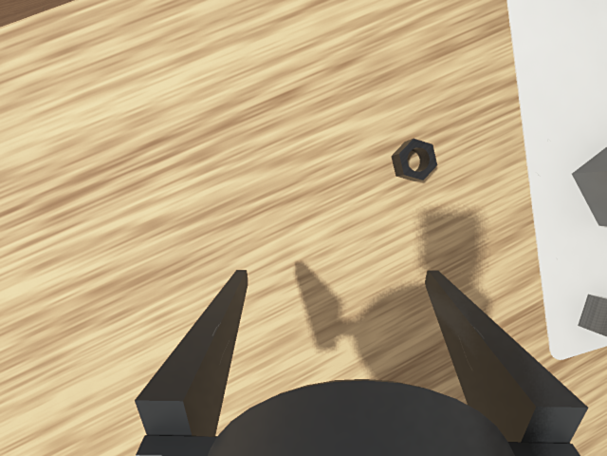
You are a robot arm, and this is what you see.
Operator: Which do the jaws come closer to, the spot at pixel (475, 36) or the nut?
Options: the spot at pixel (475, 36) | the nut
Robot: the nut
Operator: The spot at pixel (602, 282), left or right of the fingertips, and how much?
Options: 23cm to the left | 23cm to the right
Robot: 23cm to the right
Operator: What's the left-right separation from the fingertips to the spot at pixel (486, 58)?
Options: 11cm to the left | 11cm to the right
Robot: 11cm to the right
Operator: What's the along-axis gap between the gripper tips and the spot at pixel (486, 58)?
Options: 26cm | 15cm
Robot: 15cm
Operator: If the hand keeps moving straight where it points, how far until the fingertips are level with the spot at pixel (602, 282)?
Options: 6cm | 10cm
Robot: 10cm
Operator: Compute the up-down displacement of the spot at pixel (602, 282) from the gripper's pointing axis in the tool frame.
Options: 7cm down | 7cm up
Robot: 7cm down
